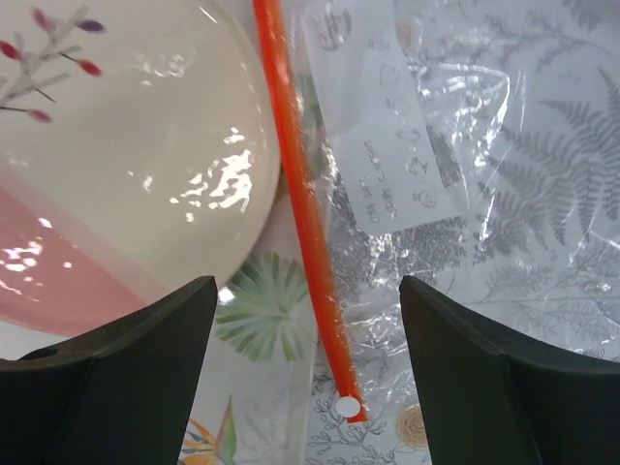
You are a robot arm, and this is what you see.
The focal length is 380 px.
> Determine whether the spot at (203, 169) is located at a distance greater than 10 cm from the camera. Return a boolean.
True
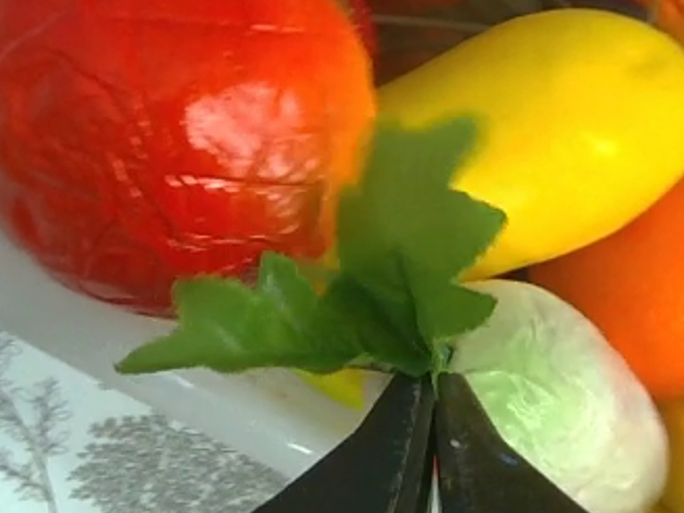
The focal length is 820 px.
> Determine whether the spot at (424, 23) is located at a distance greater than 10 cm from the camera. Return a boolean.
True
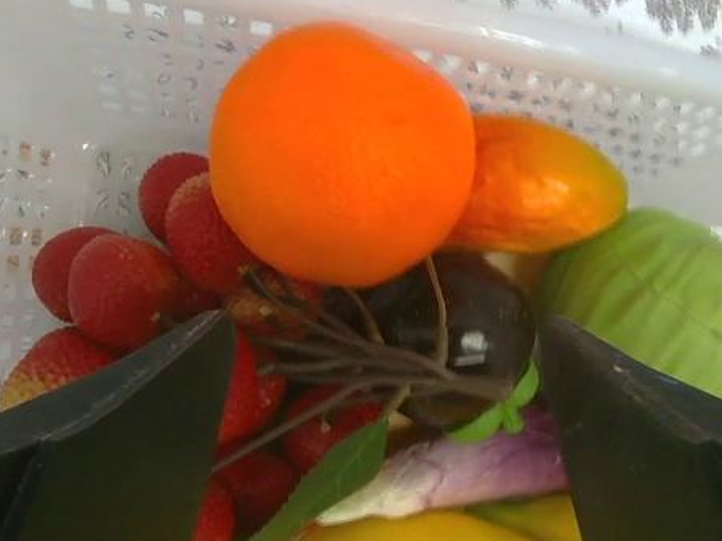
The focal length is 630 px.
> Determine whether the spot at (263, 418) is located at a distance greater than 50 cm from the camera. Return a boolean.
False
